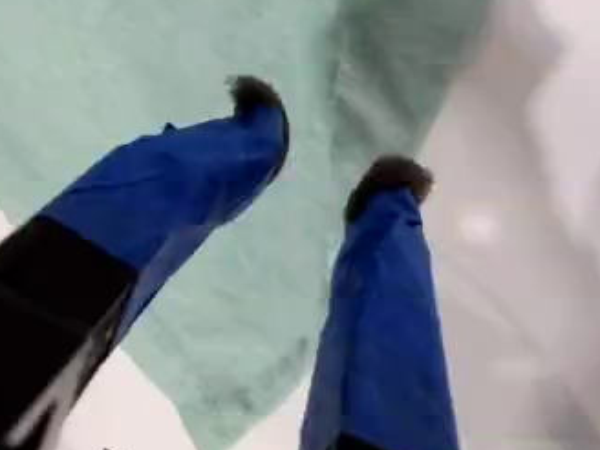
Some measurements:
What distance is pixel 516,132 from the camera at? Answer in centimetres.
It's roughly 27.0 centimetres from the lens.
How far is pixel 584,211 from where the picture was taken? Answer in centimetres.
Looks like 27.1 centimetres.
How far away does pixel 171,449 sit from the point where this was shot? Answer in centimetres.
I'd estimate 38.7 centimetres.
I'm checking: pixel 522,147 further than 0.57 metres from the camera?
no
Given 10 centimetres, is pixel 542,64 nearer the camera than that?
no
